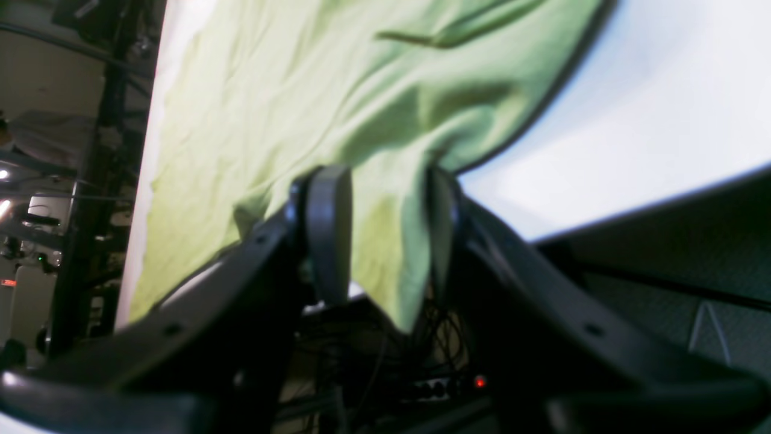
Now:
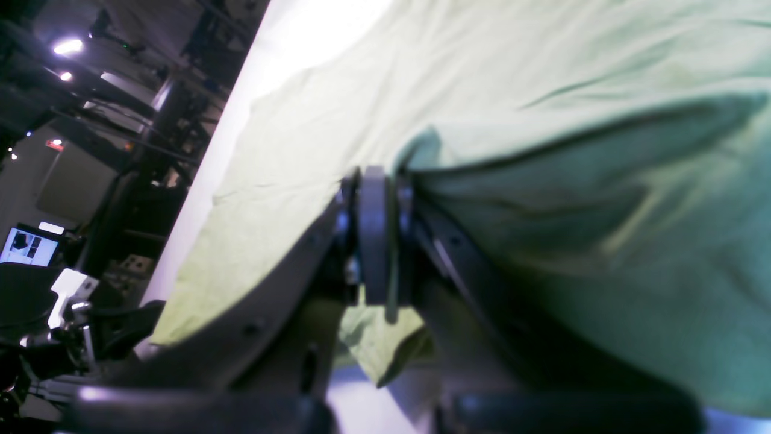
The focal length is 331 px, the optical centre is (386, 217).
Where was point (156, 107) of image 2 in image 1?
[79, 164]
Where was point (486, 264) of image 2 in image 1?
on the gripper
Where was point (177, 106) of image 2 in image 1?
[101, 160]
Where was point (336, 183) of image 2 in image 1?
[232, 83]
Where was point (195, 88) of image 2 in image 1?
[113, 142]
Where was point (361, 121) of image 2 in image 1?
[239, 34]
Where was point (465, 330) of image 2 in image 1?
on the gripper
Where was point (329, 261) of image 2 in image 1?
on the gripper
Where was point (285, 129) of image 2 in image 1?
[191, 93]
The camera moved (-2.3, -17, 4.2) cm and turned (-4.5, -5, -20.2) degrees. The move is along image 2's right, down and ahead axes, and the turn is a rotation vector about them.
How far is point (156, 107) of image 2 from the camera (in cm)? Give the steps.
Match in image 1: (79, 164)
Lens distortion: small
Without the rotation = (79, 164) rotated by (4.5, 5, 20.2) degrees = (160, 48)
Shift in y = 48 - 107 = -59 px
Pixels from centre = 48 - 217 = -169 px
Depth = (focal length · move down - pixels from centre · move ahead) / shift = (331 · (-17) - (-169) · 4.2) / (-59) = (-5627 - (-709.8)) / (-59) = -4917.2 / (-59) = 83.3 cm
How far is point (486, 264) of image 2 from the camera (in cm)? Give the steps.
Match in image 1: it moves with the camera, so can't triangulate
Depth ≈ 7.5 cm
